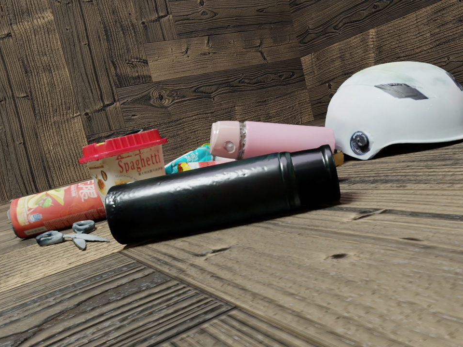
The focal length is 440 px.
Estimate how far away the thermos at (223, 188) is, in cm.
48.7
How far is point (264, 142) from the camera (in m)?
0.698
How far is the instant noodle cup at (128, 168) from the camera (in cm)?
65.8
